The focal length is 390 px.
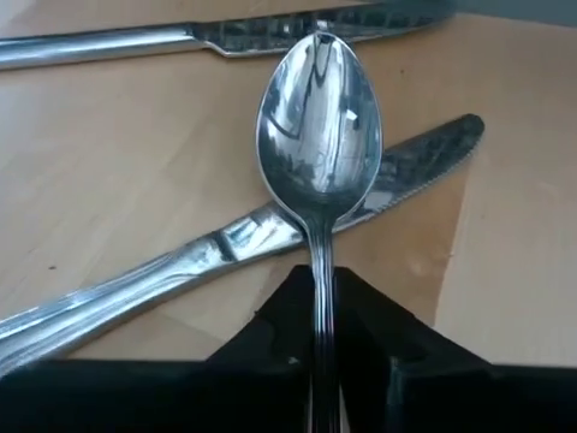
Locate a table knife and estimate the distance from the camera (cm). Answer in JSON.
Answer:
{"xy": [185, 283], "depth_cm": 9.9}

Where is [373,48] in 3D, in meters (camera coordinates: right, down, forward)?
(0.031, -0.063, 0.147)

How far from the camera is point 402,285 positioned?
0.345 ft

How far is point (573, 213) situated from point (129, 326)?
0.131m

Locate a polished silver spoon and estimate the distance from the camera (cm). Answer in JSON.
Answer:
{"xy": [320, 132], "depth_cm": 11.0}

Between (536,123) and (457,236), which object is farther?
(536,123)

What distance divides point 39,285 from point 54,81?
7.3 cm

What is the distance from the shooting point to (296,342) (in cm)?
6.5

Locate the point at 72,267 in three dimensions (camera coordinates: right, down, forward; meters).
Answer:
(-0.057, 0.013, 0.099)

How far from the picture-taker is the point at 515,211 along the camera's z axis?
11.9 cm

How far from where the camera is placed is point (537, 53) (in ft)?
0.499

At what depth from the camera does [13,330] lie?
0.297 ft

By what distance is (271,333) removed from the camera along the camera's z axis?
6.8 cm

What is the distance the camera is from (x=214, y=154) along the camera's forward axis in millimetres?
120

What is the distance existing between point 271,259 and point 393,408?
0.189 ft

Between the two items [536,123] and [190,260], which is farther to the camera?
[536,123]

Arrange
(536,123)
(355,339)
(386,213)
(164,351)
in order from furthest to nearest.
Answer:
(536,123)
(386,213)
(164,351)
(355,339)

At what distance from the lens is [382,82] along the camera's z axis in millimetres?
139

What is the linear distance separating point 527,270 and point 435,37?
9.4 cm
